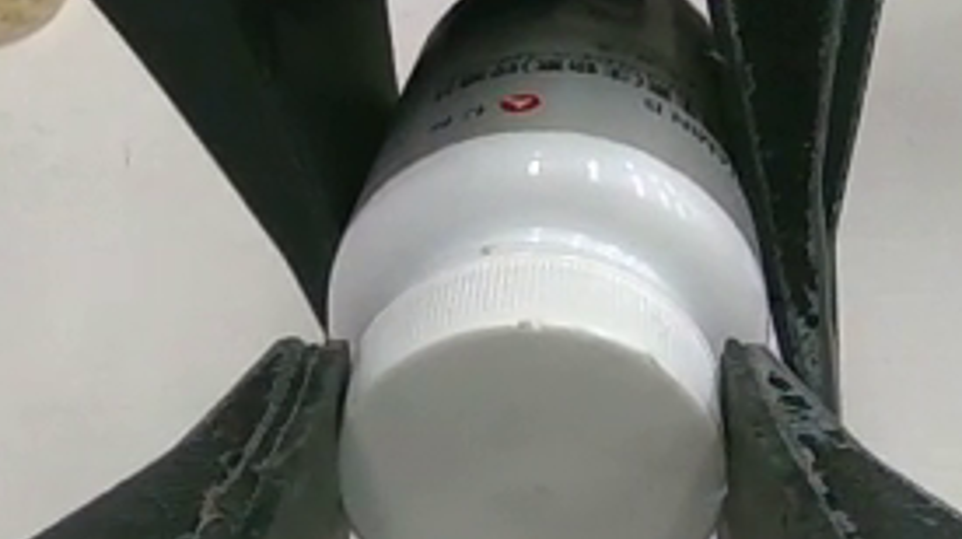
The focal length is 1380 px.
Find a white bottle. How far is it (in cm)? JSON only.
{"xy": [543, 285], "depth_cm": 13.1}
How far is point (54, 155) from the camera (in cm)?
49.3
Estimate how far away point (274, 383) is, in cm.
13.1
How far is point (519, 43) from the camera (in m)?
0.168
